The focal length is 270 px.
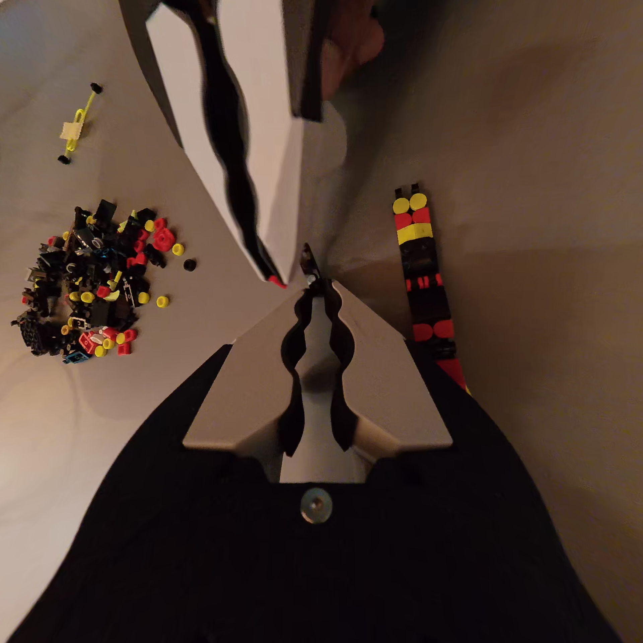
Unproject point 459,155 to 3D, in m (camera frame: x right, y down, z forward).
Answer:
(0.071, -0.085, 0.139)

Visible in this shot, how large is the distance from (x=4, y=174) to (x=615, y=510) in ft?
1.640

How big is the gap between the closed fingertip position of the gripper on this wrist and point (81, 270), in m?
0.190

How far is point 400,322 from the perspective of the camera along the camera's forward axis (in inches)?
5.43

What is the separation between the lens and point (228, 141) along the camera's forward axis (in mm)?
111

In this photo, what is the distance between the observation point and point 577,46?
12.8cm

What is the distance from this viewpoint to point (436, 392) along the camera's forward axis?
7.8 cm

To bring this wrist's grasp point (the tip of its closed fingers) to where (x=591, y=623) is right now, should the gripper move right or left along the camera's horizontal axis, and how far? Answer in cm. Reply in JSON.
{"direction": "right", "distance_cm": 4.1}

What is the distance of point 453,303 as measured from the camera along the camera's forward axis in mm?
131

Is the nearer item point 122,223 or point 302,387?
point 302,387

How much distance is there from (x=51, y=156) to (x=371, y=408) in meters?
0.353

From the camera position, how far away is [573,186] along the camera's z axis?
12.2 centimetres

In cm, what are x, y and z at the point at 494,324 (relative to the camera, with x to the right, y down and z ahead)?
(8.0, 0.1, 12.5)

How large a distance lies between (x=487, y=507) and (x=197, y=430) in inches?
2.59

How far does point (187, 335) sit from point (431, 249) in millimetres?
153

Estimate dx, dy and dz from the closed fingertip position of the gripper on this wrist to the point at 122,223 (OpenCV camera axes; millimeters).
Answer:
(-144, -56, 42)

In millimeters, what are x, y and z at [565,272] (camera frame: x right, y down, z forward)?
(108, -22, 119)

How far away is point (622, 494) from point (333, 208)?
0.590 feet

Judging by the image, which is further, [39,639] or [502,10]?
[502,10]

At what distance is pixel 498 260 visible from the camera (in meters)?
0.128

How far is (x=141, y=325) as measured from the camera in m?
0.188

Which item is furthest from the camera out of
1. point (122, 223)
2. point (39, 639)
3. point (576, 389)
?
point (122, 223)

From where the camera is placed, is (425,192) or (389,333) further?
(425,192)

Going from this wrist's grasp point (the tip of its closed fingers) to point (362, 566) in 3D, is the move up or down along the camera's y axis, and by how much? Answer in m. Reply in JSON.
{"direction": "down", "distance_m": 0.053}

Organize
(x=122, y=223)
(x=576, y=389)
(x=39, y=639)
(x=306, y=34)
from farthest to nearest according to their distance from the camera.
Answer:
(x=122, y=223)
(x=576, y=389)
(x=306, y=34)
(x=39, y=639)

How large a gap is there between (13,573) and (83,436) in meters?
0.115

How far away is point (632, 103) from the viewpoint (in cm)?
11.9
